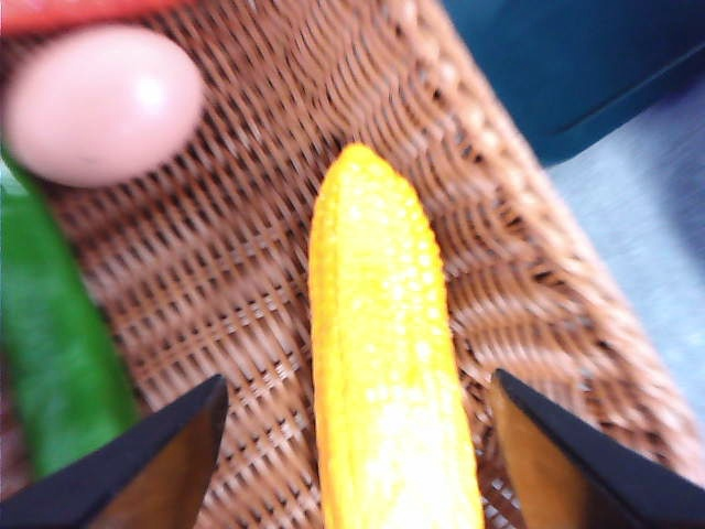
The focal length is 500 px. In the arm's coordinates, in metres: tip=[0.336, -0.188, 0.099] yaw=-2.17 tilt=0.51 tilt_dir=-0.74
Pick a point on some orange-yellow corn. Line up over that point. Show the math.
Orange-yellow corn: at (388, 365)
Going straight down, the gripper lands at: (358, 378)
Offset right in the picture ≈ 0.009 m
Offset up in the picture ≈ 0.003 m
Picture right, in the arm's axes = (cos(yaw), sin(yaw)) = (cos(-2.17), sin(-2.17)) = (-0.564, -0.826)
Picture up, in the arm's axes = (-sin(yaw), cos(yaw)) = (0.826, -0.564)
Move = offset right × picture right + offset up × picture up = 0.009 × (-0.564, -0.826) + 0.003 × (0.826, -0.564) = (-0.003, -0.009) m
Target = tip + move = (0.336, -0.188) + (-0.003, -0.009) = (0.333, -0.197) m
Length of the move = √((-0.003)² + (-0.009)²) = 0.009 m
Lined up before the move (within 0.02 m)? 0.009 < 0.02, so yes
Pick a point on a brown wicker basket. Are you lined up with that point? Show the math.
Brown wicker basket: at (518, 244)
Going straight down, the gripper lands at: (358, 378)
Offset right in the picture ≈ 0.048 m
Offset up in the picture ≈ 0.039 m
Picture right, in the arm's axes = (cos(yaw), sin(yaw)) = (cos(-2.17), sin(-2.17)) = (-0.564, -0.826)
Picture up, in the arm's axes = (-sin(yaw), cos(yaw)) = (0.826, -0.564)
Move = offset right × picture right + offset up × picture up = 0.048 × (-0.564, -0.826) + 0.039 × (0.826, -0.564) = (0.005, -0.062) m
Target = tip + move = (0.336, -0.188) + (0.005, -0.062) = (0.341, -0.250) m
Length of the move = √(0.005² + (-0.062)²) = 0.062 m
Lined up (within 0.02 m)? 0.062 ≥ 0.02, so no
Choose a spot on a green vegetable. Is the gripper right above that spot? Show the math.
Green vegetable: at (50, 353)
Going straight down, the gripper lands at: (358, 378)
Offset right in the picture ≈ -0.093 m
Offset up in the picture ≈ 0.008 m
Picture right, in the arm's axes = (cos(yaw), sin(yaw)) = (cos(-2.17), sin(-2.17)) = (-0.564, -0.826)
Picture up, in the arm's axes = (-sin(yaw), cos(yaw)) = (0.826, -0.564)
Move = offset right × picture right + offset up × picture up = -0.093 × (-0.564, -0.826) + 0.008 × (0.826, -0.564) = (0.059, 0.072) m
Target = tip + move = (0.336, -0.188) + (0.059, 0.072) = (0.395, -0.116) m
Length of the move = √(0.059² + 0.072²) = 0.093 m
Lined up (within 0.02 m)? 0.093 ≥ 0.02, so no
